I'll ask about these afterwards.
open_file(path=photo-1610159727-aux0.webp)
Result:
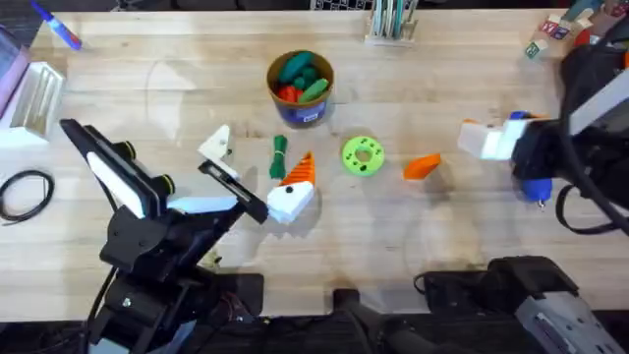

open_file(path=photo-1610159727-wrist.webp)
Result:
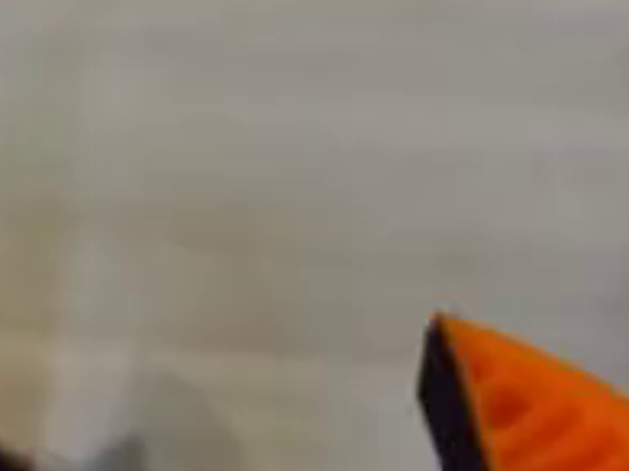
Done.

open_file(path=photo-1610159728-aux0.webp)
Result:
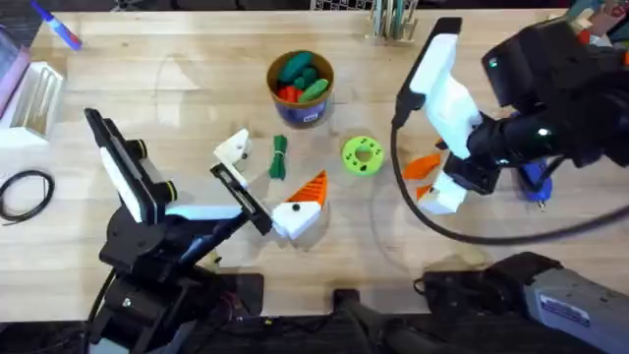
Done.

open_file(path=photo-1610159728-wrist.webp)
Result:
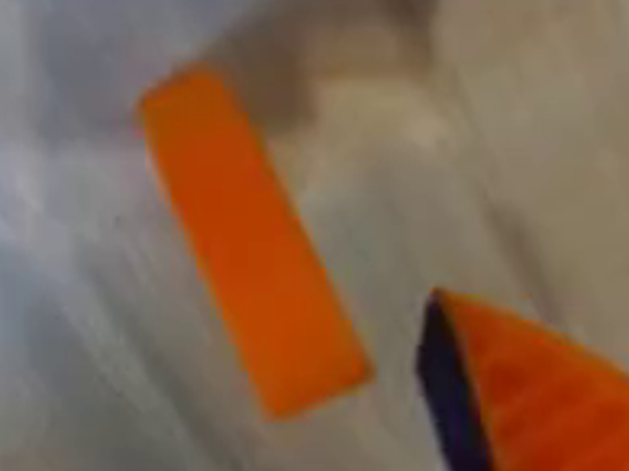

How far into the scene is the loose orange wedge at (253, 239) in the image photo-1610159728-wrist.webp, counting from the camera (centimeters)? 20.0 cm
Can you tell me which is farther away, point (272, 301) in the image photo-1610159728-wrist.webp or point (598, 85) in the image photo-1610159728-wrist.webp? point (598, 85) in the image photo-1610159728-wrist.webp
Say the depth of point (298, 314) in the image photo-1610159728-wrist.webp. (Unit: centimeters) 19.4 cm
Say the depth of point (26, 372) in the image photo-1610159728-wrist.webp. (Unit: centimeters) 28.0 cm
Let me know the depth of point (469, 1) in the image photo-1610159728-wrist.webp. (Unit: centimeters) 27.5 cm
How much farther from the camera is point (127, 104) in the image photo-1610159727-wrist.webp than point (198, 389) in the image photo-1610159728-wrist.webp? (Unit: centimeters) 10.0 cm
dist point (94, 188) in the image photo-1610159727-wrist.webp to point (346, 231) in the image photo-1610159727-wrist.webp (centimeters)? 8.3 cm
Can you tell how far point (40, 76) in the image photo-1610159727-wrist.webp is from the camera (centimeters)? 39.2 cm
